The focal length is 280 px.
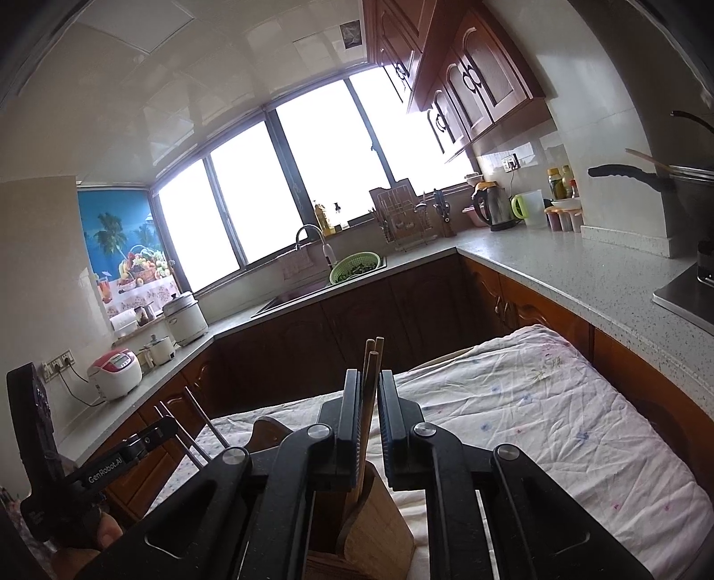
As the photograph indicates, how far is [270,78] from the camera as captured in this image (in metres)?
1.333

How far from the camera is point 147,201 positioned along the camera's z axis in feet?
5.969

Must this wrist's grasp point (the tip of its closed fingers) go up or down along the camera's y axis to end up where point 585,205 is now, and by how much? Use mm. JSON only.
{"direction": "up", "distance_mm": 338}

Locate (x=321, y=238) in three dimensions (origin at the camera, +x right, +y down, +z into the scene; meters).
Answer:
(-0.262, -0.432, 1.702)

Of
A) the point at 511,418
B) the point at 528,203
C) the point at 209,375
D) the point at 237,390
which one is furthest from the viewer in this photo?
the point at 237,390

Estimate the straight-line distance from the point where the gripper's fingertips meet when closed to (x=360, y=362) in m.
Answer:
1.336

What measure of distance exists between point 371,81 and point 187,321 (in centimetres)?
219.6

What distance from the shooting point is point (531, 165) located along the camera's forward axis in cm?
107.1

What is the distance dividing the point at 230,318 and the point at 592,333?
1984 millimetres

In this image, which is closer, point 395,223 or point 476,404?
point 476,404

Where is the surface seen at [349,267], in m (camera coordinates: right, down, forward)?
(-0.077, -0.228, 1.618)

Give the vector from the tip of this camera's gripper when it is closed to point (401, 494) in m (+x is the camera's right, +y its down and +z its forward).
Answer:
(0.043, 0.179, 0.131)

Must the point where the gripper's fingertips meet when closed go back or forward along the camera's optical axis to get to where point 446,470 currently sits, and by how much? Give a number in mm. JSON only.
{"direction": "back", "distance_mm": 73}

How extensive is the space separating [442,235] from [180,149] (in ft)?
7.332

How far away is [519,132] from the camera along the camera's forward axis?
3.252 ft

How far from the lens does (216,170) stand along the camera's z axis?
189.0 cm

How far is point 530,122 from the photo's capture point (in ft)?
2.620

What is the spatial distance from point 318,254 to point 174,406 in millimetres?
1292

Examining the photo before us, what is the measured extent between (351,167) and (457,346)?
143.9 cm

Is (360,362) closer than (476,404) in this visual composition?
No

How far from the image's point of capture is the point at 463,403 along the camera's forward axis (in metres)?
0.367

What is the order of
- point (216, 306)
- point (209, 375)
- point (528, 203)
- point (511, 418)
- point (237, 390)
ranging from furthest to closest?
1. point (216, 306)
2. point (237, 390)
3. point (209, 375)
4. point (528, 203)
5. point (511, 418)

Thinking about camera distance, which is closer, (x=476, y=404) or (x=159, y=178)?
(x=476, y=404)

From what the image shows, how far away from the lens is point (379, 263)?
148.9 centimetres

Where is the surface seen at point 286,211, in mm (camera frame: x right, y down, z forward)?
(-588, -728, 1973)

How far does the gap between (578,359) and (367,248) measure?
1.544 metres

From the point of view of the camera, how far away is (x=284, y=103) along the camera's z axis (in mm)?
1693
